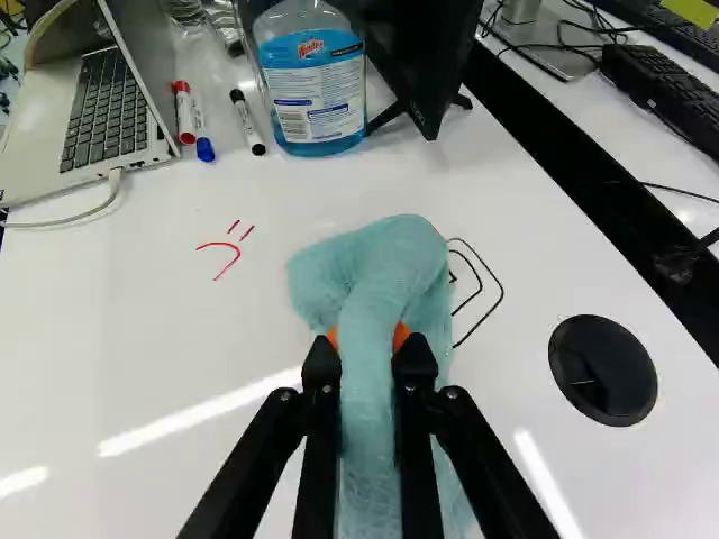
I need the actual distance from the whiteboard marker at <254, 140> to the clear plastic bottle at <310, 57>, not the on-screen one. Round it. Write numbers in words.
Twelve centimetres
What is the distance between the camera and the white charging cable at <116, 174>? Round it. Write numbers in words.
Thirty centimetres
